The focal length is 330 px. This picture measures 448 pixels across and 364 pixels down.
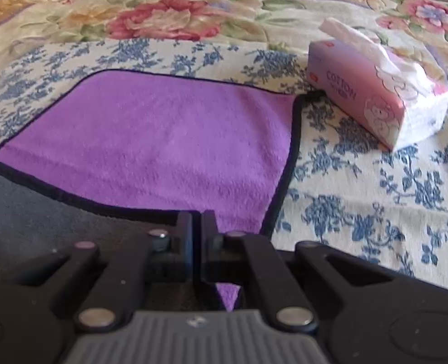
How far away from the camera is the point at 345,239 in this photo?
23.2 centimetres

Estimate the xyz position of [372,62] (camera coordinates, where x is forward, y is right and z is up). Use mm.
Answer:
(300, 152, 114)

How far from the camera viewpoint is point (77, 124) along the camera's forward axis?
0.325 meters

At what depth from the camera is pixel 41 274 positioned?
0.233ft

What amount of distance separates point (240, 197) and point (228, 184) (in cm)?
1.6

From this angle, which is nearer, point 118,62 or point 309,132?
point 309,132

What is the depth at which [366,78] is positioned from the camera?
296mm

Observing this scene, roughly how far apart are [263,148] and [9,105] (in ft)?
1.077

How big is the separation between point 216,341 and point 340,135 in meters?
0.299

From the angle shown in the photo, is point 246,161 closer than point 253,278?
No

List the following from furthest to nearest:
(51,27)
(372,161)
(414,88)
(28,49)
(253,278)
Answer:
(51,27) > (28,49) > (372,161) > (414,88) > (253,278)

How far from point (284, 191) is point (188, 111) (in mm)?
143

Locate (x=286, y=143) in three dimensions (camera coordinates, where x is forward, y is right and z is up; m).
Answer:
(0.300, 0.057, 0.034)

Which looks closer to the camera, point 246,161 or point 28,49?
point 246,161

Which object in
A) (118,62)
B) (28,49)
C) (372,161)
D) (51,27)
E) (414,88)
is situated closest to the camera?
(414,88)

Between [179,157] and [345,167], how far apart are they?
0.147 meters

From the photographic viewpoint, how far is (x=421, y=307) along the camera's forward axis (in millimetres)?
58

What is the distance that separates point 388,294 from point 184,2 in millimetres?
766

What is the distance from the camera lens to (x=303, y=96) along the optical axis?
0.351 m

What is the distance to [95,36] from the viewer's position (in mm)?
531

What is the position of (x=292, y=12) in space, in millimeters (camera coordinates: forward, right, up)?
(636, 151, 352)

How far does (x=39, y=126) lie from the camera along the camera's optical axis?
323mm

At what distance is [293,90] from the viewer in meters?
0.381
